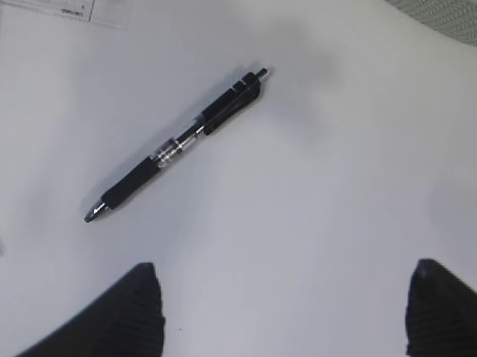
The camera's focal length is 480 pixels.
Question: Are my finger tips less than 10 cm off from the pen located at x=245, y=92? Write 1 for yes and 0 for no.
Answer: 0

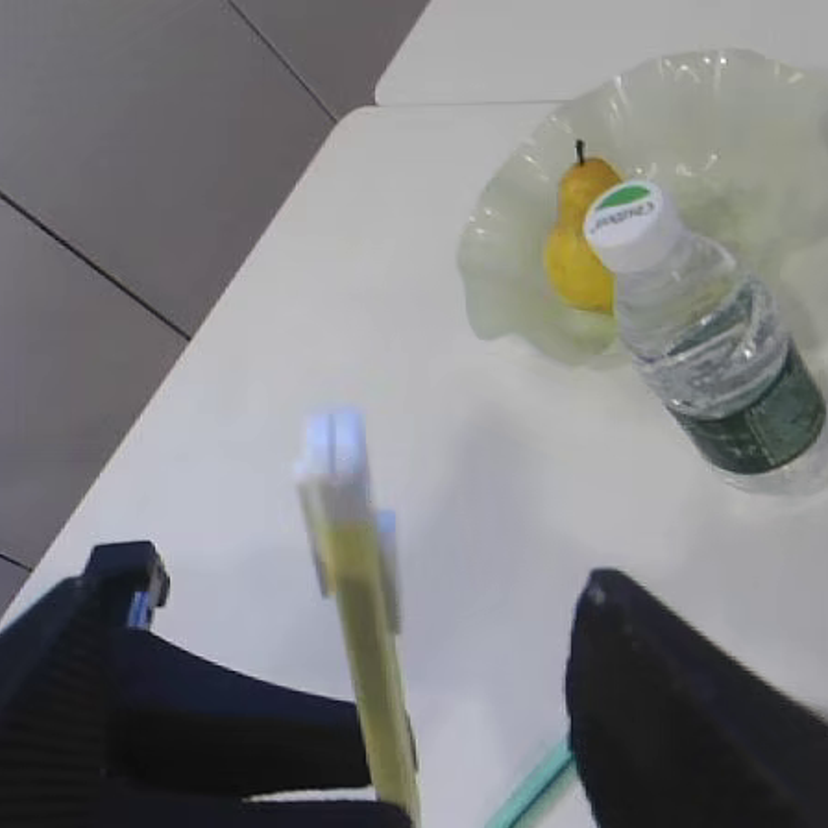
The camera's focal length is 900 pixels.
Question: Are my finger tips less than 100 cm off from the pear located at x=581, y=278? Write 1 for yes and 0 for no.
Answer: 1

